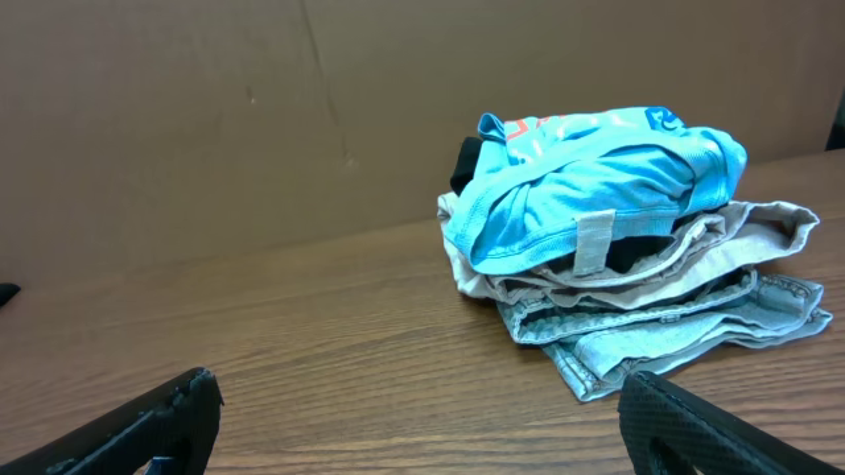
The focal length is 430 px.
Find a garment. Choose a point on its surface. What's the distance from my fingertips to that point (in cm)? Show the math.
Where the fingertips would meet: at (417, 392), depth ≈ 9.5 cm
Garment: at (588, 180), depth ≈ 30.2 cm
Forward = object depth − fingertip depth = 30.2 − 9.5 = 20.7 cm
Right of the fingertips ≈ 12.0 cm
Down from the fingertips ≈ -7.4 cm
Total distance = √(forward² + right² + down²) = √(20.7² + 12.0² + (-7.4)²) = 25.0 cm
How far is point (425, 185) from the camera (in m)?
0.61
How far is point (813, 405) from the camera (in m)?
0.26
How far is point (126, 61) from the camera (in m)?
0.53
